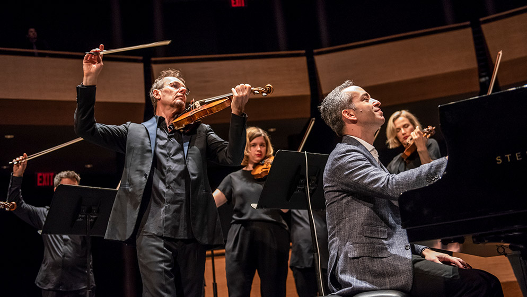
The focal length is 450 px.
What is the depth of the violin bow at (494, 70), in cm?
384.0
